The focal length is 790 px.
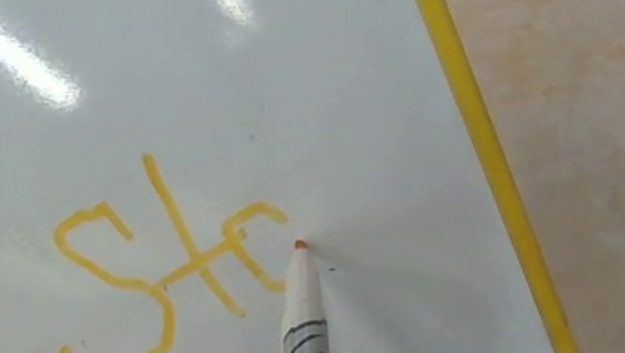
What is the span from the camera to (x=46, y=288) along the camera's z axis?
212mm

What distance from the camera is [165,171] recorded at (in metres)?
0.20

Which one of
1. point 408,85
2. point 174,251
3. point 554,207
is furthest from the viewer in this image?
point 554,207

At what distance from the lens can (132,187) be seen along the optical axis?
0.654 ft

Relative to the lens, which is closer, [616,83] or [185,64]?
[185,64]

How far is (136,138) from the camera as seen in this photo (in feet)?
0.64

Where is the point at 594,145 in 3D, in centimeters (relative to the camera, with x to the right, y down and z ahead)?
(13.4, -1.4, 37.5)

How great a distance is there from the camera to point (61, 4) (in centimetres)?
18.5

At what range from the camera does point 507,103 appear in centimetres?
40.6

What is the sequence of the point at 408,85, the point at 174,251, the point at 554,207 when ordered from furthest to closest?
the point at 554,207 > the point at 174,251 > the point at 408,85

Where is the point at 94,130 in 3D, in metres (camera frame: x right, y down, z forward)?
(-0.053, -0.011, 0.195)

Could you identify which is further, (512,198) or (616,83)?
(616,83)

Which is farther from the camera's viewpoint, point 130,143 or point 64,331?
point 64,331

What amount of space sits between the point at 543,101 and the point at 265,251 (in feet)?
0.79

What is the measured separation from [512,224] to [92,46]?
0.355 ft

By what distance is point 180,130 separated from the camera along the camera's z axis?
19.3 cm

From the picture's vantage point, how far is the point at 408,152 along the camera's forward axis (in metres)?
0.19

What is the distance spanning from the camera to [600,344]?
0.33 meters

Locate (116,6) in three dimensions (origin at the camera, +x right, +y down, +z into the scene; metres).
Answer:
(-0.044, -0.038, 0.185)

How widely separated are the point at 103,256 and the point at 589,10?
306mm

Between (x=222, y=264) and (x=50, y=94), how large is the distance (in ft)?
0.19

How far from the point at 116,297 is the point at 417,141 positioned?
0.295ft
